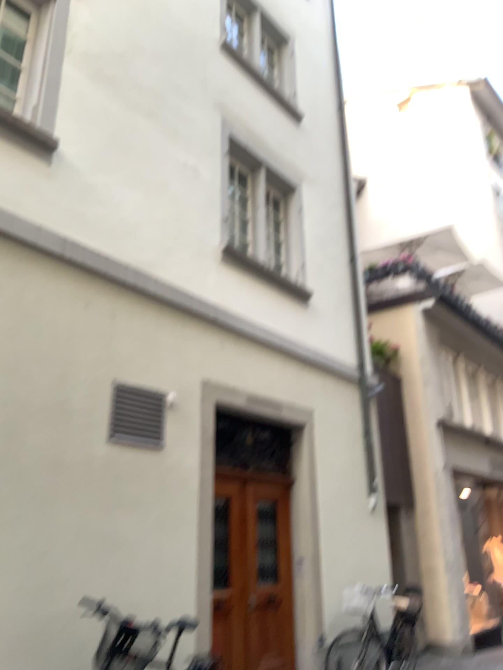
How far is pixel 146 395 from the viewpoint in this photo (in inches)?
193

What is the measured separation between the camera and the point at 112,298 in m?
4.83

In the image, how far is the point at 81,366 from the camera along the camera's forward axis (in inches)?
174

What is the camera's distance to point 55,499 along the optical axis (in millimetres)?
3967

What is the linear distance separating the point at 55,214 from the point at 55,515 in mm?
2311

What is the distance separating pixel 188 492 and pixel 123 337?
58.1 inches

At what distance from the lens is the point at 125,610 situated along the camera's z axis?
4.21 meters

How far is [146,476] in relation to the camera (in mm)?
4664

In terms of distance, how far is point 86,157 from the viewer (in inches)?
195

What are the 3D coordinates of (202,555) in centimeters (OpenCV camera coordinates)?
(-45, 195, 497)

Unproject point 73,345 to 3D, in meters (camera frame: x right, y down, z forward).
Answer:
(-1.39, 0.10, 4.40)

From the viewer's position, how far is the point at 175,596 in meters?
4.66

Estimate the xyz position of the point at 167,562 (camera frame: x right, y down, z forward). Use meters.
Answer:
(-0.70, 1.89, 4.66)

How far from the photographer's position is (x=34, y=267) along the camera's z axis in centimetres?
427
